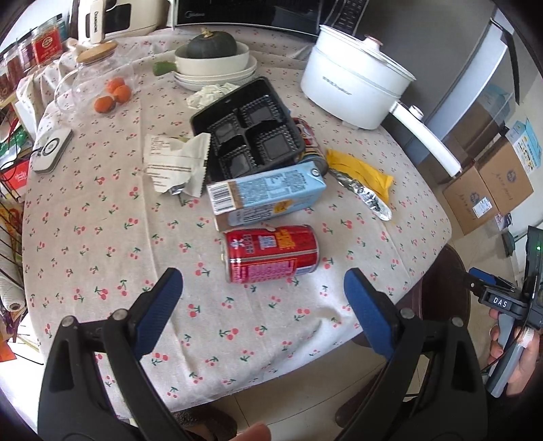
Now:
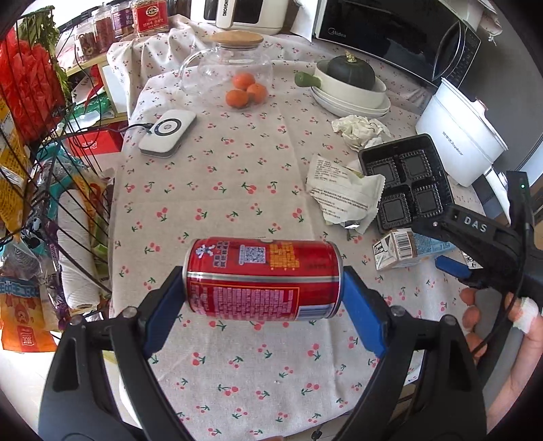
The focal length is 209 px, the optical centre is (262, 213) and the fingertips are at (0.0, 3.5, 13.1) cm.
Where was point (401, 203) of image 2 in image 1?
[245, 155]
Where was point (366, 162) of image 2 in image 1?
[205, 126]
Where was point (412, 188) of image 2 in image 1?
[249, 136]
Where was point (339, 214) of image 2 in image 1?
[165, 182]
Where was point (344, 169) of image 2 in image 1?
[169, 139]
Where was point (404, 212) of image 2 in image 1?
[249, 164]
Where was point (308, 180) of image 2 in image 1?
[144, 159]
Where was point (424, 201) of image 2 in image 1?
[273, 147]
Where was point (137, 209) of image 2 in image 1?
[32, 219]
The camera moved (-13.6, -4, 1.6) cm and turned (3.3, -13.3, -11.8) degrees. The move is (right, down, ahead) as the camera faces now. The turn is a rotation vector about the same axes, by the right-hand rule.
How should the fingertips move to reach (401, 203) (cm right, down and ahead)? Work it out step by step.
Match in image 1: (245, 155)
Lens distortion: too large to triangulate
Depth by eye ≈ 22.7 cm
Right of the camera ≈ 18.1 cm
Down from the camera ≈ -1.4 cm
Offset = (right, down, depth) - fingertips = (18.1, -1.4, 22.7) - (0.0, 3.5, 13.1) = (18.1, -4.9, 9.6) cm
Between the fingers? no
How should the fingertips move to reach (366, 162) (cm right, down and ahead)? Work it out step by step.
Match in image 1: (205, 126)
Lens distortion: too large to triangulate
Depth by eye ≈ 24.3 cm
Right of the camera ≈ 13.5 cm
Down from the camera ≈ -6.6 cm
Offset = (right, down, depth) - fingertips = (13.5, -6.6, 24.3) - (0.0, 3.5, 13.1) = (13.5, -10.1, 11.2) cm
Between the fingers? no
